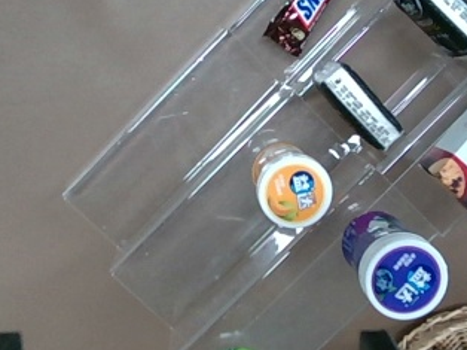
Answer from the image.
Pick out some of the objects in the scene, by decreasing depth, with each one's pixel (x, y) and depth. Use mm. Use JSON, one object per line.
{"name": "chocolate candy bar", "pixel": [347, 91], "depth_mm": 442}
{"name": "white bottle purple label", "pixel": [405, 279], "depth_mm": 372}

